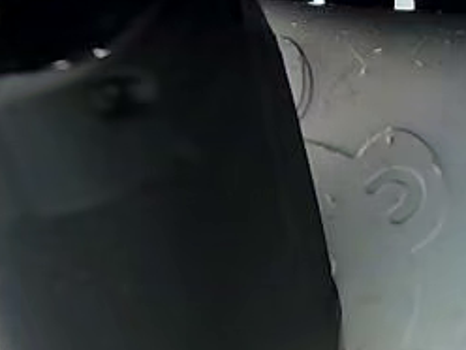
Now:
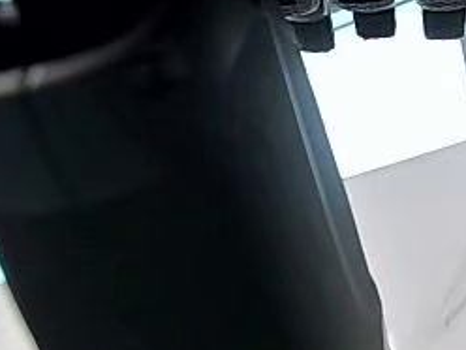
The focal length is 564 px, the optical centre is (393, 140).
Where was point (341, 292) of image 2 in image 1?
on the gripper
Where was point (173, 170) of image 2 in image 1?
on the gripper
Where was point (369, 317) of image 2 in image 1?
on the gripper
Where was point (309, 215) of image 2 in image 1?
on the gripper
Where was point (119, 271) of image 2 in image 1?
on the gripper
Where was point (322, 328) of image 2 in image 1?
on the gripper
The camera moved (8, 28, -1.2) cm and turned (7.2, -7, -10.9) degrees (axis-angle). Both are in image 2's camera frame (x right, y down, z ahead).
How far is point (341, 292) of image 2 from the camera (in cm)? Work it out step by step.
Same point in image 1: it moves with the camera, so can't triangulate
Depth ≈ 6.9 cm
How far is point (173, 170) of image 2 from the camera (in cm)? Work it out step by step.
Same point in image 1: it moves with the camera, so can't triangulate
Depth ≈ 5.1 cm
